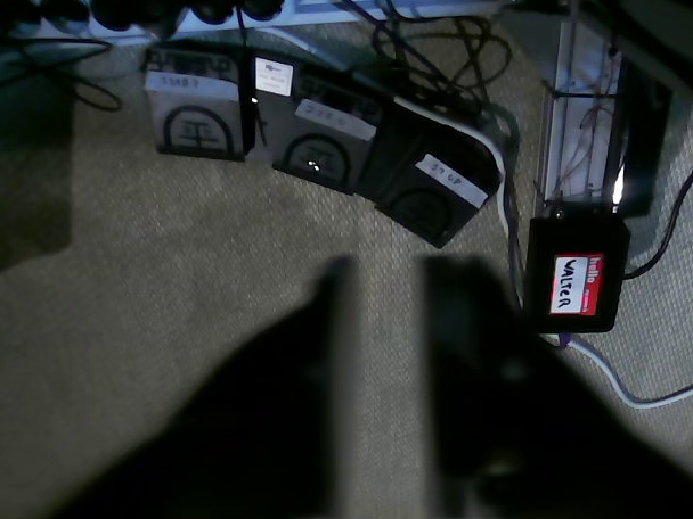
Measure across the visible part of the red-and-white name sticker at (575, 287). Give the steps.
Actual size ≈ 6.2 cm
Edges: (572, 314), (579, 254)
Size in pixels = √((579 - 572)² + (314 - 254)²) = 60 px
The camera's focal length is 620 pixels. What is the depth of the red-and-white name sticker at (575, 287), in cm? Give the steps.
Depth = focal length · actual size / size in pixels = 620 · 6.2 / 60 = 64.1 cm
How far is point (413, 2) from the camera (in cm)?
46.0
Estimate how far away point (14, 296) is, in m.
0.70
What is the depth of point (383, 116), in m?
0.55
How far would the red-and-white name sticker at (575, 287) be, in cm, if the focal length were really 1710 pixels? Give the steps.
Depth = focal length · actual size / size in pixels = 1710 · 6.2 / 60 = 176.7 cm
